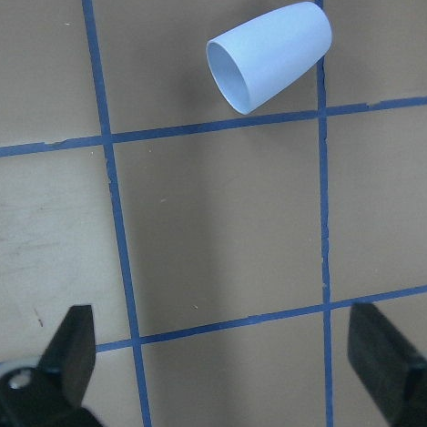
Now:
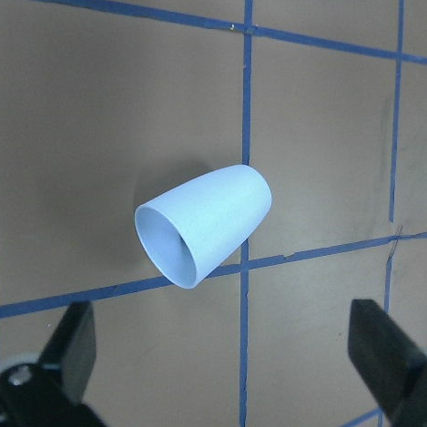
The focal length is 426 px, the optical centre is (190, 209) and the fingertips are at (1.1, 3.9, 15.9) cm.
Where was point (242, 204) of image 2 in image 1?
[298, 37]
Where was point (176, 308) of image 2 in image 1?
[254, 147]
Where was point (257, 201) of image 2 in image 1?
[315, 36]
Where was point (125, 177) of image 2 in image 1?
[199, 26]
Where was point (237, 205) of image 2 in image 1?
[292, 37]
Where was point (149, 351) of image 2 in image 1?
[231, 181]
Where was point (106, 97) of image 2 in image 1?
out of view
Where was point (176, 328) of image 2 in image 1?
[255, 164]
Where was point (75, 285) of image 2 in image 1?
[167, 121]
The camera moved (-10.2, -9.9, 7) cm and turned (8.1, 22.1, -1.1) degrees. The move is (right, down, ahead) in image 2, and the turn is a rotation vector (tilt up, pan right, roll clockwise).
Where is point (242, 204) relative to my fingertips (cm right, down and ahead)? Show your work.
In image 1: (298, 37)
Lens distortion: small
Corrected for the turn = (298, 37) rotated by (-8.1, -22.1, 1.1) degrees = (132, 108)
Parallax in x = 132 - 242 = -110 px
Pixels from centre = 132 - 190 = -58 px
Depth = (focal length * move right - pixels from centre * move ahead) / parallax = (426 * (-10.2) - (-58) * 7) / (-110) = (-4345.2 - (-406)) / (-110) = -3939.2 / (-110) = 35.8 cm
Right of the camera = (x - centre x) * depth / focal length = (242 - 190) * 35.8 / 426 = 4.4 cm
Down from the camera = (y - centre y) * depth / focal length = (204 - 209) * 35.8 / 426 = -0.4 cm
From the fingertips = (right, down, depth) - fingertips = (4.4, -0.4, 35.8) - (1.1, 3.9, 15.9) = (3.3, -4.3, 19.9) cm
Between the fingers? no
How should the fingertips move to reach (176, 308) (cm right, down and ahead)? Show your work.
In image 1: (254, 147)
Lens distortion: small
Corrected for the turn = (254, 147) rotated by (-8.1, -22.1, 1.1) degrees = (88, 208)
Parallax in y = 208 - 308 = -100 px
Pixels from centre = 208 - 209 = -1 px
Depth = (focal length * move down - pixels from centre * move ahead) / parallax = (426 * (-9.9) - (-1) * 7) / (-100) = (-4217.4 - (-7)) / (-100) = -4210.4 / (-100) = 42.1 cm
Right of the camera = (x - centre x) * depth / focal length = (176 - 190) * 42.1 / 426 = -1.4 cm
Down from the camera = (y - centre y) * depth / focal length = (308 - 209) * 42.1 / 426 = 9.8 cm
From the fingertips = (right, down, depth) - fingertips = (-1.4, 9.8, 42.1) - (1.1, 3.9, 15.9) = (-2.5, 5.9, 26.2) cm
Between the fingers? no
